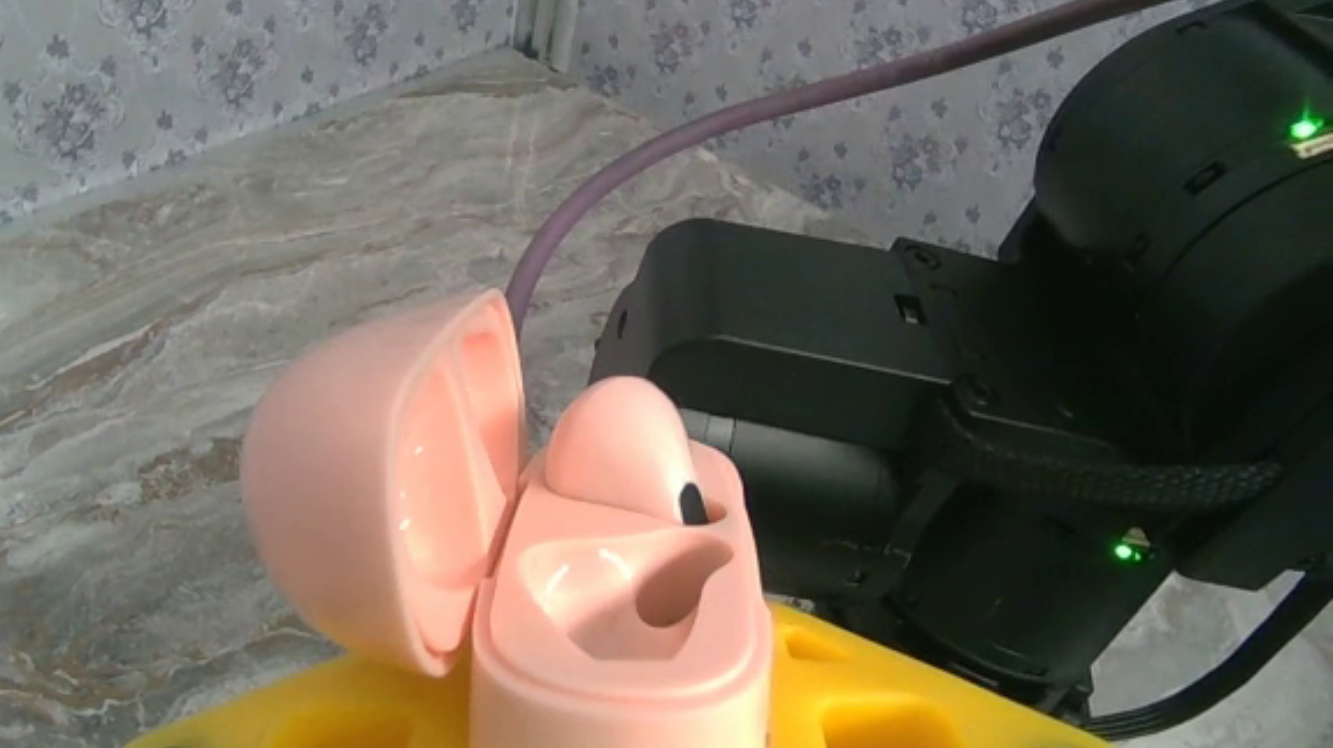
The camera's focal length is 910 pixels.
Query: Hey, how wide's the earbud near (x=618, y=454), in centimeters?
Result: My estimate is 1.2 cm.
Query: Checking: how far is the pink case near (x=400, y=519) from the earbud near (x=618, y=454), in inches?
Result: Looks like 0.9 in.
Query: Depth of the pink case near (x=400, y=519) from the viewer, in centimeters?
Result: It's roughly 6.0 cm from the lens.
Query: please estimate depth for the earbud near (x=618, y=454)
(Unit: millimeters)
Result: 78 mm, roughly.
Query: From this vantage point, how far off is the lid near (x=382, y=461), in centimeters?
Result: It's about 5.9 cm away.
